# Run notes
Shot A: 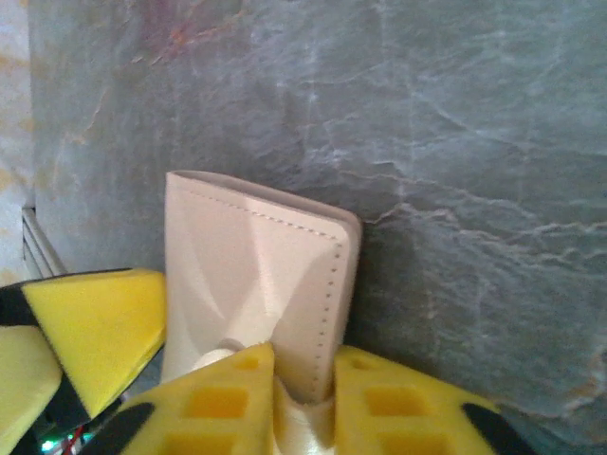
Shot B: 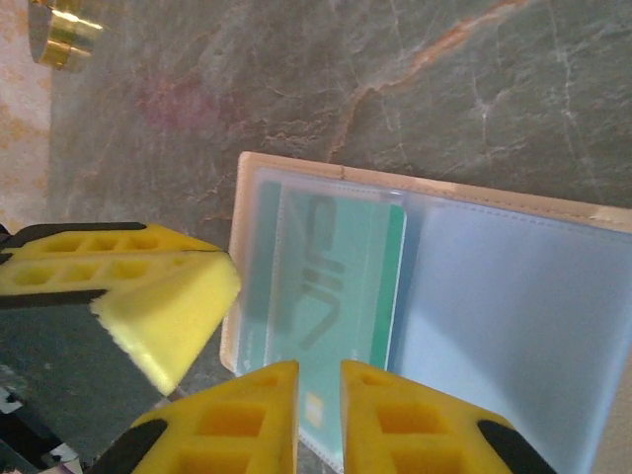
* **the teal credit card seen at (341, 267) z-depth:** 5.5 inches.
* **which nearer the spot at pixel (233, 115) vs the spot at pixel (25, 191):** The spot at pixel (233, 115).
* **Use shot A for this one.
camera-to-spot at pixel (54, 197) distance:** 13.4 inches.
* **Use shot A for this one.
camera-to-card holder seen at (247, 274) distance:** 3.7 inches.
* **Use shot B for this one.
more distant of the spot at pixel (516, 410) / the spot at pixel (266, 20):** The spot at pixel (266, 20).
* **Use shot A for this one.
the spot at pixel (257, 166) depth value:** 4.6 inches.
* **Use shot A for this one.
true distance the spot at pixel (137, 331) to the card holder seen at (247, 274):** 2.6 inches.
